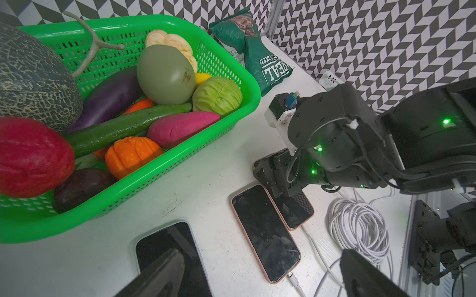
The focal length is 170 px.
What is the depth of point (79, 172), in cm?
19.7
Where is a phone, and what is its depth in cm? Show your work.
Position in the image: (268, 236)
Opposite edges: (248, 242), (284, 224)
Apparent span = sqrt((284 - 248)**2 + (242 - 224)**2) = 40 px
Actual span ~ 7.2 cm
Depth = focal length * actual span / apparent span = 170 * 7.2 / 40 = 30.6 cm
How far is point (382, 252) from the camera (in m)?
0.324
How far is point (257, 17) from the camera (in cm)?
63.1
